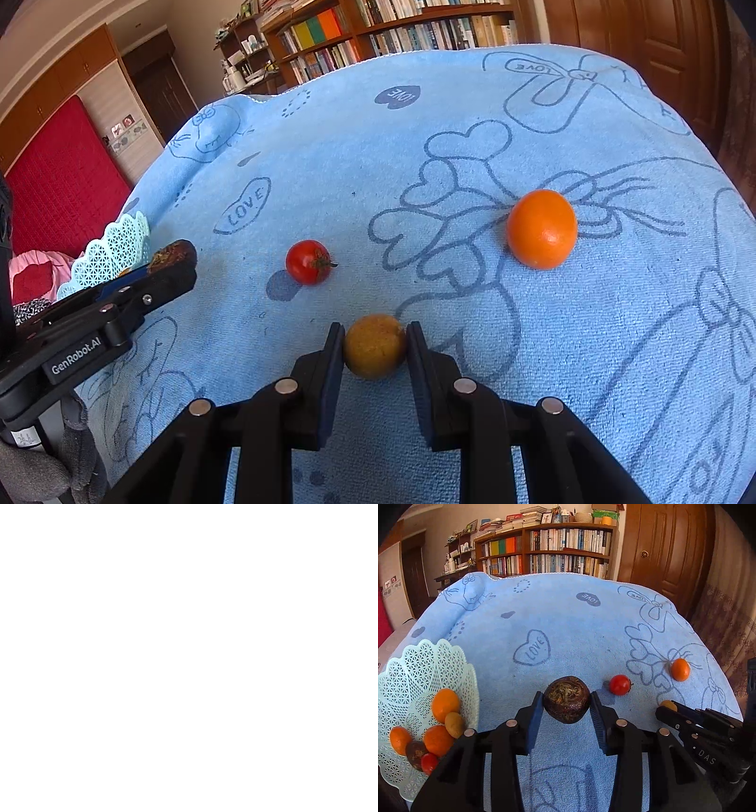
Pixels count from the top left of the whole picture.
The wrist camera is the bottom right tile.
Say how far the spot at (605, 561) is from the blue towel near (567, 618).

98.9 centimetres

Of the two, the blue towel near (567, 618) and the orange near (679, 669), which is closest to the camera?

the orange

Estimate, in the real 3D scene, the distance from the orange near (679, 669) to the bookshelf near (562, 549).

127.9 centimetres

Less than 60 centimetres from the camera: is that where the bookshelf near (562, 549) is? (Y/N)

N

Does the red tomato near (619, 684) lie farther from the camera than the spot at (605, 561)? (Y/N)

N

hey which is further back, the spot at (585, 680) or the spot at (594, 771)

the spot at (585, 680)

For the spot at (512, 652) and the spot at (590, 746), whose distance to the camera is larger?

the spot at (512, 652)

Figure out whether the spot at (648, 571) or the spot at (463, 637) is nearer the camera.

the spot at (463, 637)

